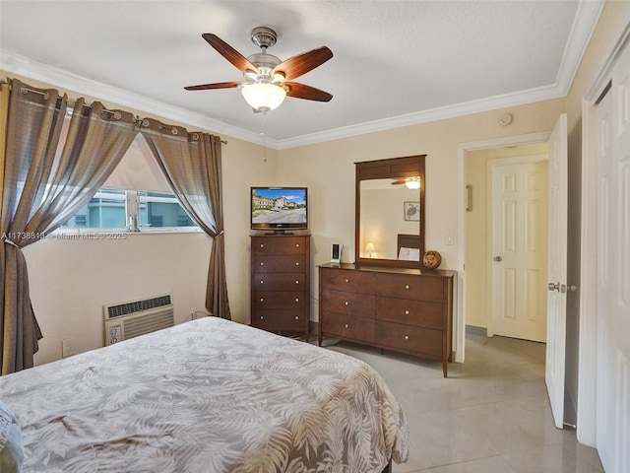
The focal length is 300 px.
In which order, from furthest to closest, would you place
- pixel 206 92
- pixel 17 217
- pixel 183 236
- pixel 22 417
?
pixel 183 236 > pixel 206 92 > pixel 17 217 > pixel 22 417

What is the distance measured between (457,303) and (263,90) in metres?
2.62

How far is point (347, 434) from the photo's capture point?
1235 mm

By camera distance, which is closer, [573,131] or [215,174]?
[573,131]

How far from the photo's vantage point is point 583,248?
1.83m

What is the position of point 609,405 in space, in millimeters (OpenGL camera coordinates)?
(1583, -906, -1635)

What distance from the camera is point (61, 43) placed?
198 cm

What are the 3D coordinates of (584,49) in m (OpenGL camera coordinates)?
(1.67, 1.15, -1.88)

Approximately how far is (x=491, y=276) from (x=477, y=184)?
1141mm

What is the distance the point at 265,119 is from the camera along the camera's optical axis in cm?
340

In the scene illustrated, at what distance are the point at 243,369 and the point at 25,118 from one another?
2.32 m

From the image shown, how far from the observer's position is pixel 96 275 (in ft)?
8.41

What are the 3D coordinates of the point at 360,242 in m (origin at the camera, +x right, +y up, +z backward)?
(0.55, -0.08, -3.65)

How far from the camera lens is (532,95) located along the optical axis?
265 centimetres

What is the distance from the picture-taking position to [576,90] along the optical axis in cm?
217

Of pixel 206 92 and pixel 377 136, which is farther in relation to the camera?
pixel 377 136

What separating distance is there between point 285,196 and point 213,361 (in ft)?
8.03

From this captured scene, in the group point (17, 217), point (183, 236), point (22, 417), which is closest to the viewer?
point (22, 417)

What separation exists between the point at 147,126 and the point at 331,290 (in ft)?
7.94

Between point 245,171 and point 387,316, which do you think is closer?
point 387,316

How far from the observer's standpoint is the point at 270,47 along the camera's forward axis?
200cm

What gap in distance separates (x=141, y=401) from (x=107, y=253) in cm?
185

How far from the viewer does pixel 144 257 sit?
2.88 m
